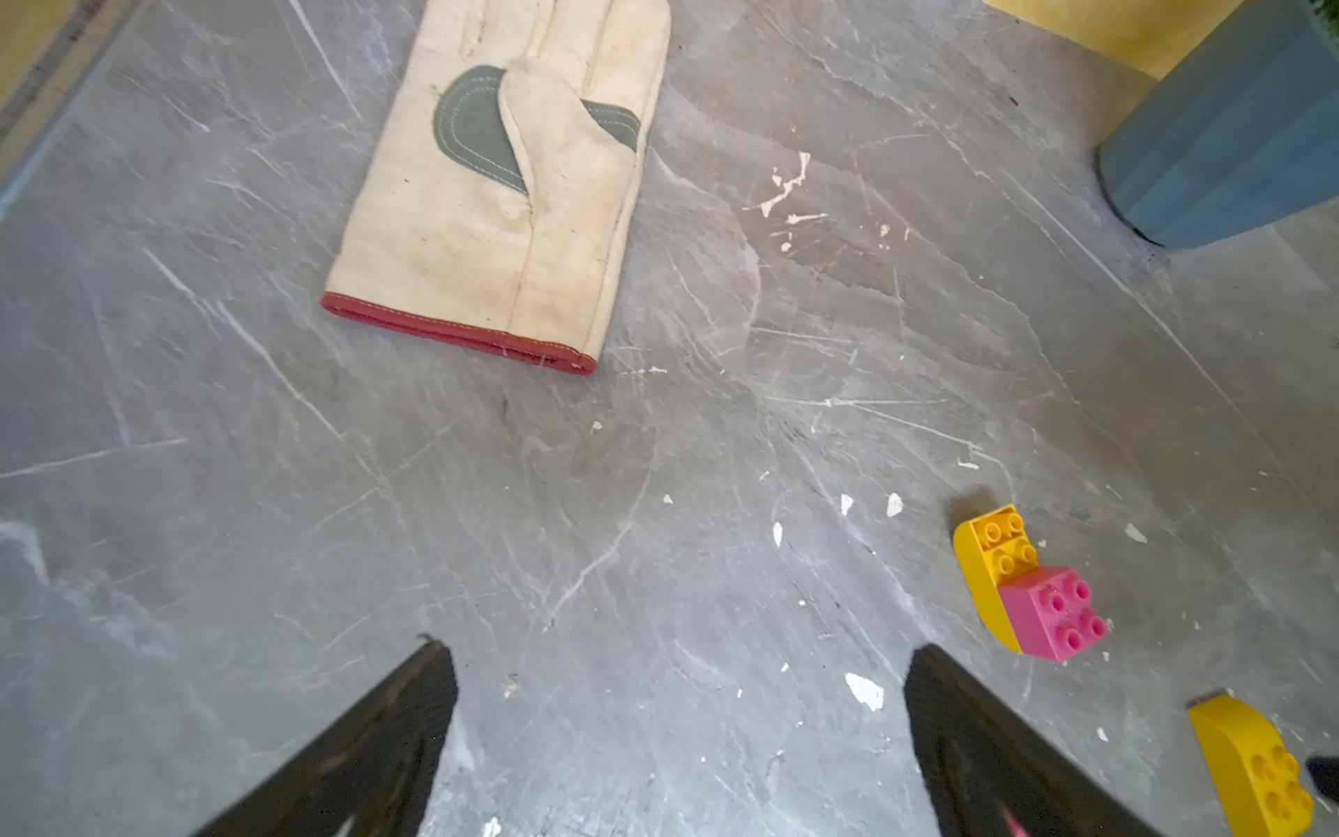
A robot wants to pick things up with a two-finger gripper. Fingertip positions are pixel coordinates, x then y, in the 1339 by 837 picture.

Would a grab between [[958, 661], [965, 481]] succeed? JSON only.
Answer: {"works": false, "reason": "slips"}

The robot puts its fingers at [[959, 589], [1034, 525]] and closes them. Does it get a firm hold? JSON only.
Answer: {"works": true}

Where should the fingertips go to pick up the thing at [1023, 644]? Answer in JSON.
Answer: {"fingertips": [[1004, 491], [1011, 672]]}

